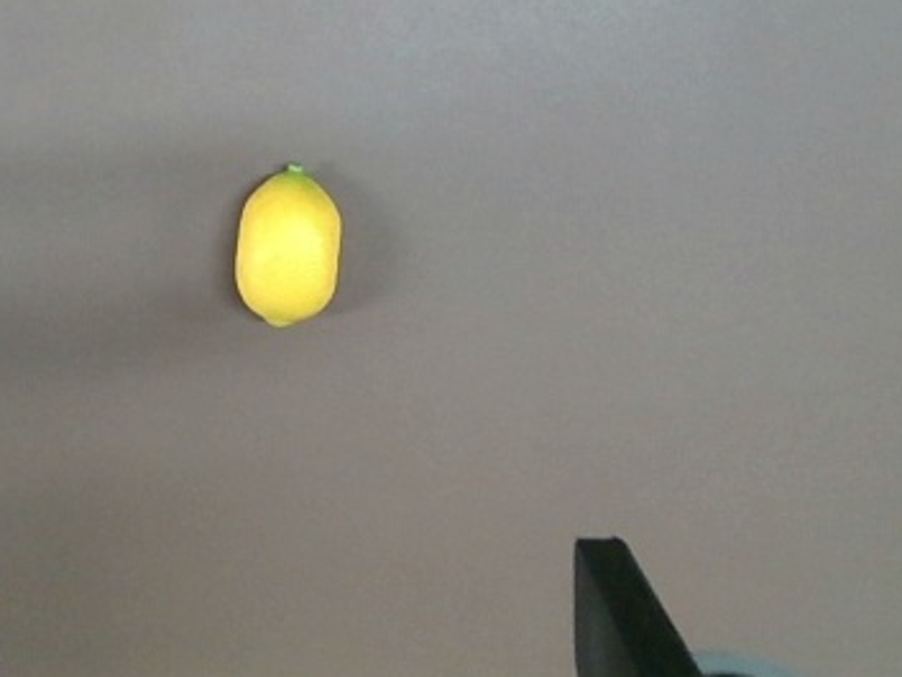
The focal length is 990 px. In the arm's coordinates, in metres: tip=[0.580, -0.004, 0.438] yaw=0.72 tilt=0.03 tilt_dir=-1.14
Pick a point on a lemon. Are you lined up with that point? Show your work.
Lemon: pixel (290, 218)
Spot straight below the gripper: (331, 198)
Offset right in the image ≈ -0.022 m
Offset up in the image ≈ -0.007 m
Image right, in the arm's axes = (cos(yaw), sin(yaw)) = (cos(0.72), sin(0.72)) = (0.752, 0.659)
Image up, in the arm's axes = (-sin(yaw), cos(yaw)) = (-0.659, 0.752)
Move = offset right * image right + offset up * image up = -0.022 * (0.752, 0.659) + (-0.007) * (-0.659, 0.752) = (-0.012, -0.020) m
Target = tip + move = (0.580, -0.004) + (-0.012, -0.020) = (0.568, -0.024) m
Length of the move = sqrt((-0.012)^2 + (-0.020)^2) = 0.023 m
Lined up (within 0.02 m)? 0.023 >= 0.02, so no
